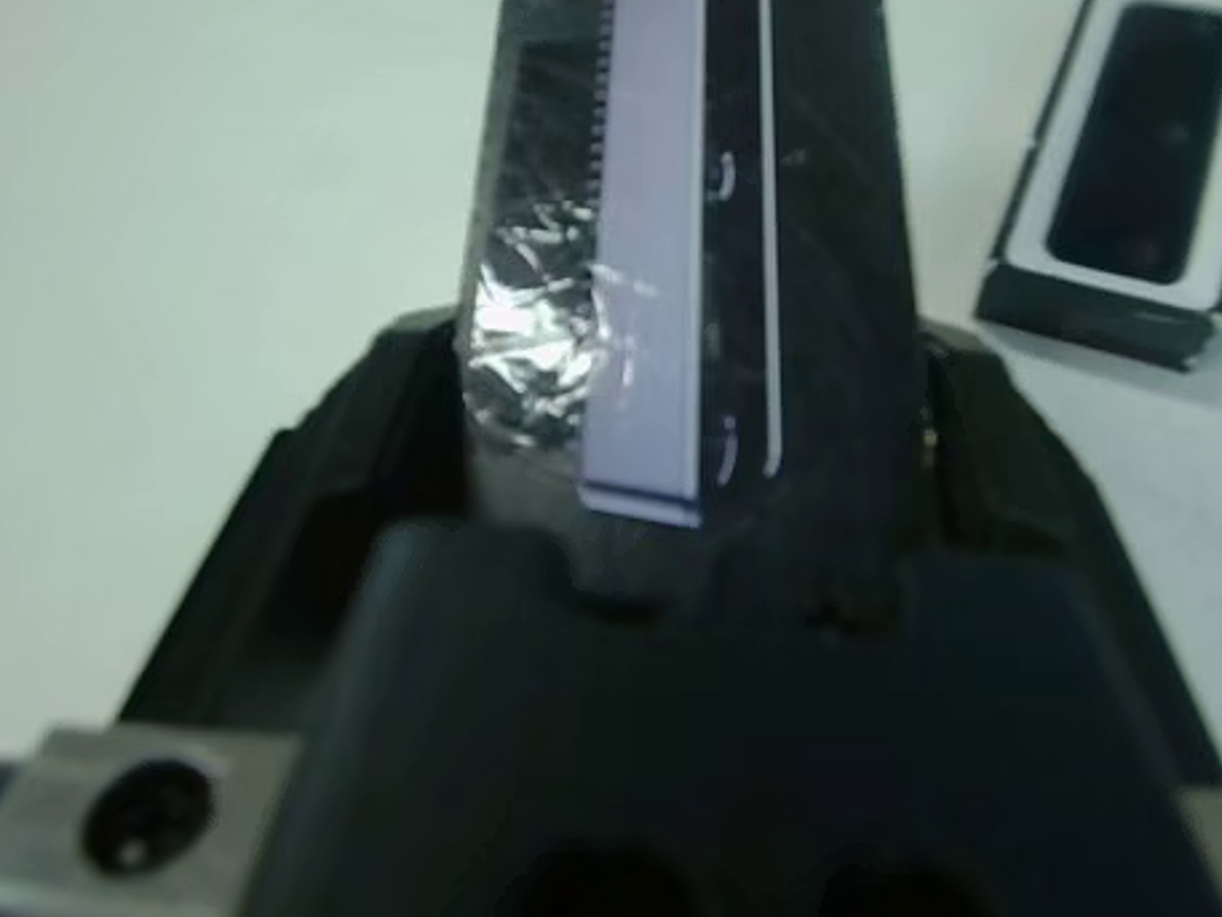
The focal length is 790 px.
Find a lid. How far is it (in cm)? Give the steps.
Location: (680, 207)
Opposite edges: (471, 253), (907, 237)
Size in the image = √((907 − 471)² + (253 − 237)²) = 436 px
True size ≈ 5.4 cm
Depth = focal length × true size / size in the image = 790 × 5.4 / 436 = 9.8 cm
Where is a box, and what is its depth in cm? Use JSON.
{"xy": [1068, 126], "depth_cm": 19.6}
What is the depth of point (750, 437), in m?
0.087
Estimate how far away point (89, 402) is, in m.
0.248
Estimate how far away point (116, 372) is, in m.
0.252
